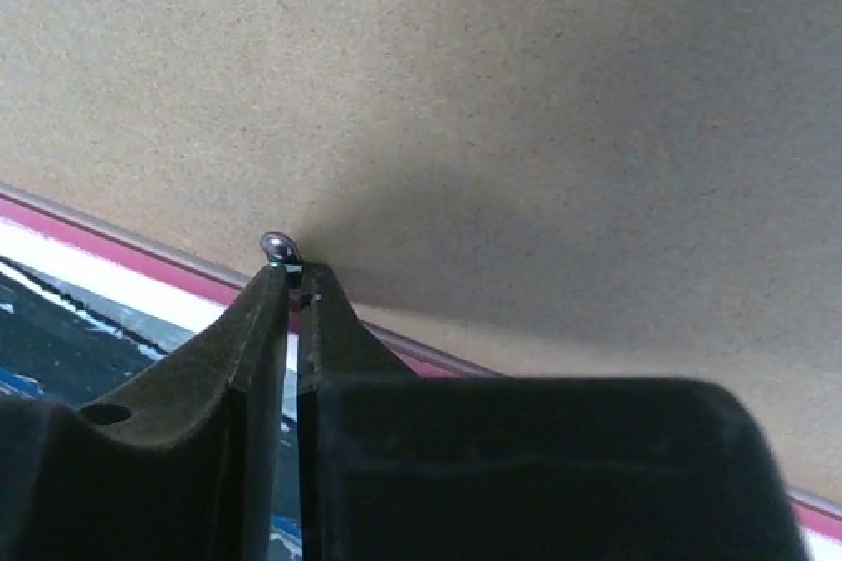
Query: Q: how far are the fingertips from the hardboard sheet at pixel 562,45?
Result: 0.072 m
